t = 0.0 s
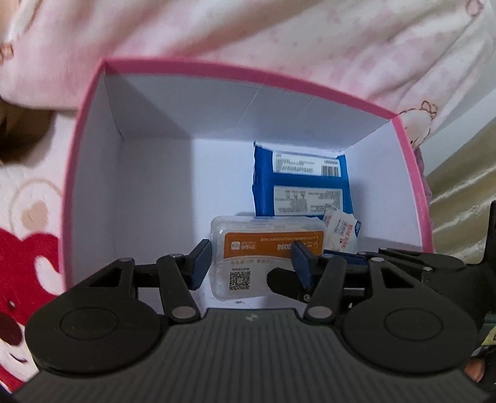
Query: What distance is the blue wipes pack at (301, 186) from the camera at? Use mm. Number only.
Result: 252
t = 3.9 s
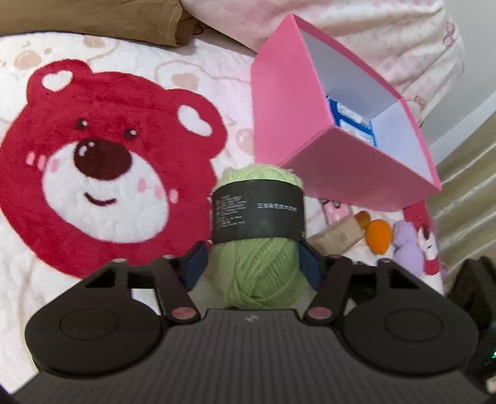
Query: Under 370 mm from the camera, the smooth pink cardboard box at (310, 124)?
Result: Yes.
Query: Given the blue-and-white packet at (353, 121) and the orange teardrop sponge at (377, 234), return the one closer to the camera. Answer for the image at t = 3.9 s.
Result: orange teardrop sponge
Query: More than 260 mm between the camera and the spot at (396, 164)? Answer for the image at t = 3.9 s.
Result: No.
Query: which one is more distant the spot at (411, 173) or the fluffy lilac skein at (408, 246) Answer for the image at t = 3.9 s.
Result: fluffy lilac skein at (408, 246)
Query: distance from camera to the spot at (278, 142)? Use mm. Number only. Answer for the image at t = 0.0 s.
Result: 253
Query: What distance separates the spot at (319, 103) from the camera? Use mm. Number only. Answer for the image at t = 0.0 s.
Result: 186
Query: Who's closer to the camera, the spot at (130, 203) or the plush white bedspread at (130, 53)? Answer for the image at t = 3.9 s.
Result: spot at (130, 203)
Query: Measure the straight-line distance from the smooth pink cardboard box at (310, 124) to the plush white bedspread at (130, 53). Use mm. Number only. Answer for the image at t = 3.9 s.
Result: 229
